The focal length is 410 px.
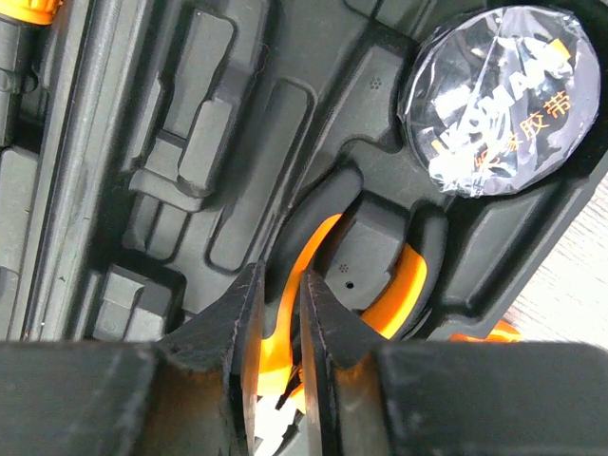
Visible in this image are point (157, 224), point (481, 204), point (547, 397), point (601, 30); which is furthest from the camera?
point (157, 224)

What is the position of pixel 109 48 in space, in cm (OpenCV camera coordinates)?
(-5.5, -5.0, 11.3)

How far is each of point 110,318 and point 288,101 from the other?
0.111 metres

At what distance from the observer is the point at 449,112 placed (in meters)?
0.119

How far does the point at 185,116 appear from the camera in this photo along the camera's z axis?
0.132m

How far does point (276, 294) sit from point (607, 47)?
0.121 m

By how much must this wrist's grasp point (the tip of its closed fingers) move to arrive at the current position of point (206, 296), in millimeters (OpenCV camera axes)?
(-34, 12, 26)

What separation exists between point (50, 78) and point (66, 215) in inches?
1.71

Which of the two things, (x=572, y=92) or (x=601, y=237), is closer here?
(x=572, y=92)

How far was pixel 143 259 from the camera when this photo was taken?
16.7 centimetres

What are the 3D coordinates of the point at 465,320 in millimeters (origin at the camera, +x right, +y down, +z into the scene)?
(56, 33, 146)

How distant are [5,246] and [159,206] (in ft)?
0.188

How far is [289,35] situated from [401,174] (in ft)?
0.198

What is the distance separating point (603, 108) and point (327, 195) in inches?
3.33

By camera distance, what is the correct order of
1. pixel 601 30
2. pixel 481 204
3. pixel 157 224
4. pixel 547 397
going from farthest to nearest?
pixel 157 224, pixel 481 204, pixel 601 30, pixel 547 397

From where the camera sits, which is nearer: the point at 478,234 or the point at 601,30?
the point at 601,30

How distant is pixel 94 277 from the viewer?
0.152m

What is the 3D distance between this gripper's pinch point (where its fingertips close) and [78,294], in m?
0.076

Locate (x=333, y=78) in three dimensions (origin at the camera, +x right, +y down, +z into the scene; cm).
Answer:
(1.0, -4.9, 13.4)

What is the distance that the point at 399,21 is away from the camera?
0.129 meters

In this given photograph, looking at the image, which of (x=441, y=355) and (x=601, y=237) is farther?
(x=601, y=237)

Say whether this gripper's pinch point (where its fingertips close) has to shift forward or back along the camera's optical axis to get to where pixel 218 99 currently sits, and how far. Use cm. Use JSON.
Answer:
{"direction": "back", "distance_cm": 2.7}

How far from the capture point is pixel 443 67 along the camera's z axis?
115 mm

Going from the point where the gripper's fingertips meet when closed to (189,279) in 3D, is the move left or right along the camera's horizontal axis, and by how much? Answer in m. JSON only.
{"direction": "left", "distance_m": 0.040}

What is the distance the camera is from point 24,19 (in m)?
0.111

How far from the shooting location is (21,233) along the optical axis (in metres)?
0.145

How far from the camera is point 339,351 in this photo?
2.89 inches
